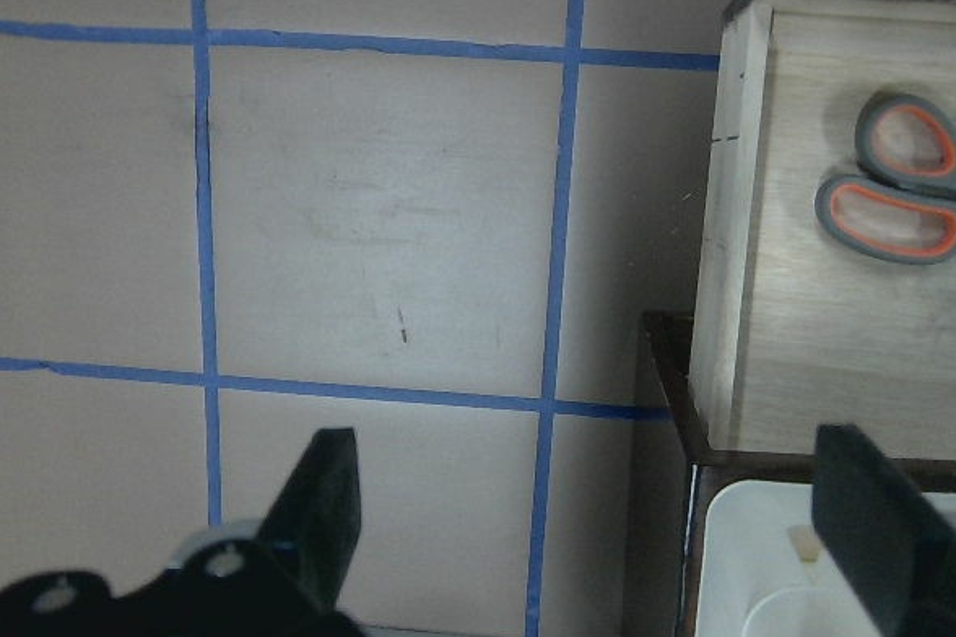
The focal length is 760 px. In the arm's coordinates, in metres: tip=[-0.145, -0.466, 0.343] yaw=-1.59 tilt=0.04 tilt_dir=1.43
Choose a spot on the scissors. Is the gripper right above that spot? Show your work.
Scissors: pixel (932, 199)
Where the gripper would land: (582, 202)
Gap right in the image ≈ 0.165 m
Gap up in the image ≈ 0.017 m
Image right, in the arm's axes = (cos(yaw), sin(yaw)) = (cos(-1.59), sin(-1.59)) = (-0.019, -1.000)
Image up, in the arm's axes = (-sin(yaw), cos(yaw)) = (1.000, -0.019)
Move = gap right * image right + gap up * image up = 0.165 * (-0.019, -1.000) + 0.017 * (1.000, -0.019) = (0.014, -0.165) m
Target = tip + move = (-0.145, -0.466) + (0.014, -0.165) = (-0.131, -0.631) m
Distance to move = sqrt(0.014^2 + (-0.165)^2) = 0.166 m
Lined up (within 0.02 m)? 0.166 >= 0.02, so no
